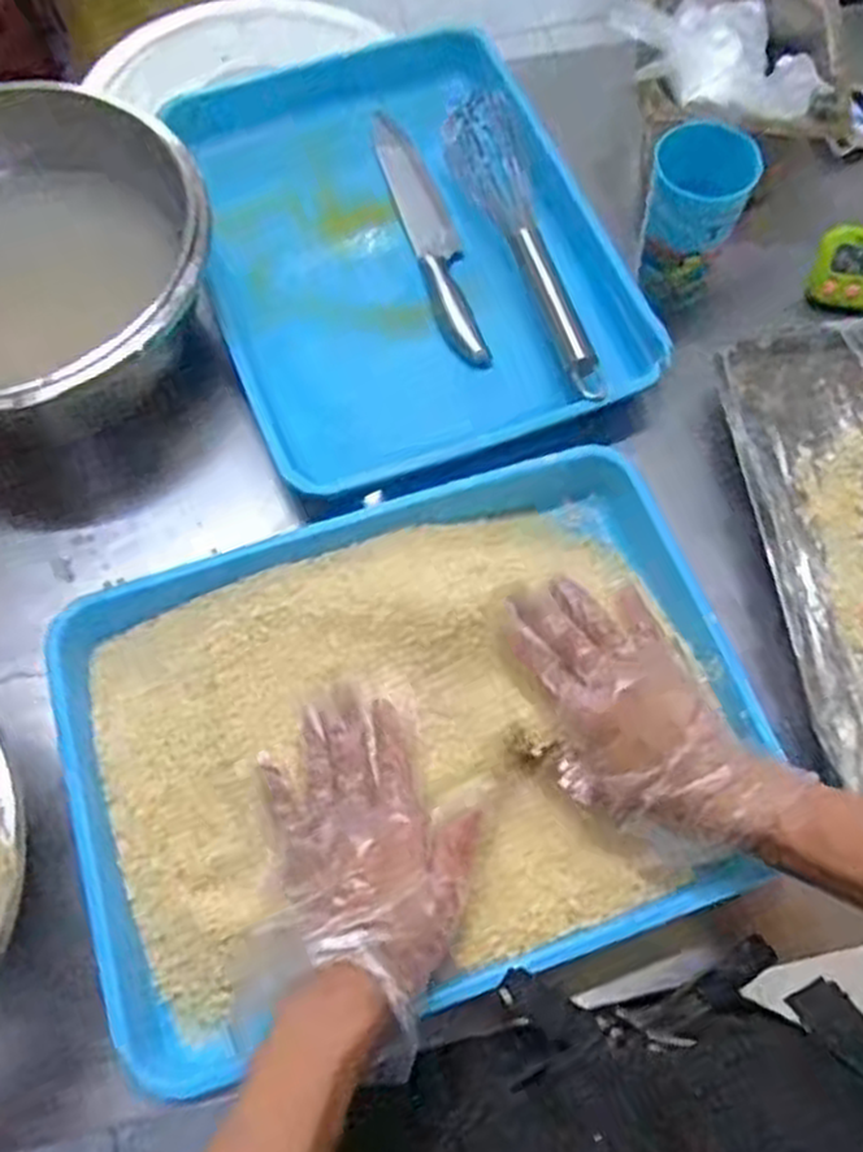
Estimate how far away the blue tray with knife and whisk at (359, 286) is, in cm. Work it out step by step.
Edge pixels: (339, 54), (481, 454)
Real size ≈ 33.6 cm
Size in pixels = √((481 - 339)² + (454 - 54)²) = 424 px
Focal length ≈ 920 px
Distance = focal length · real size / size in pixels = 920 · 33.6 / 424 = 72.9 cm
